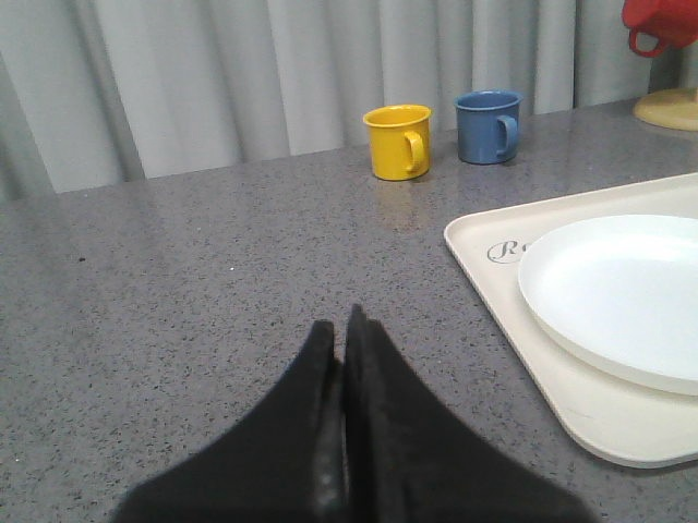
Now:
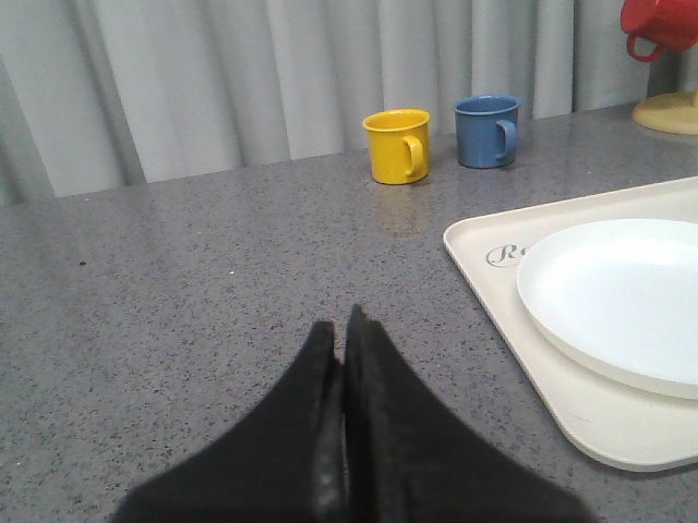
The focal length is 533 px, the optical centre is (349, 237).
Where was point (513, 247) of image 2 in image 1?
[514, 243]
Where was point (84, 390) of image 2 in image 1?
[84, 386]
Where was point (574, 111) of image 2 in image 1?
[575, 107]
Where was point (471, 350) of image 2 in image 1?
[472, 346]
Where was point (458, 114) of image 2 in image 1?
[459, 110]
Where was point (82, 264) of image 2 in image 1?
[81, 260]
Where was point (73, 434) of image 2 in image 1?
[73, 430]
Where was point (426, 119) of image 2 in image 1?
[427, 114]
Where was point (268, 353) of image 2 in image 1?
[268, 349]
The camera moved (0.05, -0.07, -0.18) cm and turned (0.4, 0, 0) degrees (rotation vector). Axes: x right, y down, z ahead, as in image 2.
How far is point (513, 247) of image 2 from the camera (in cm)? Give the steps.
Match in image 1: (514, 243)
Lens distortion: small
Without the rotation = (514, 243) rotated by (-0.4, 0, 0) degrees = (514, 247)
Disparity in x = 514 − 513 = 1 px, too small to triangulate
Depth ≈ 45.5 cm
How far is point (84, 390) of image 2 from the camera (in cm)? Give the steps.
Match in image 1: (84, 386)
Lens distortion: small
Without the rotation = (84, 386) rotated by (-0.4, 0, 0) degrees = (83, 390)
Disparity in x = 83 − 84 = -1 px, too small to triangulate
Depth ≈ 36.7 cm
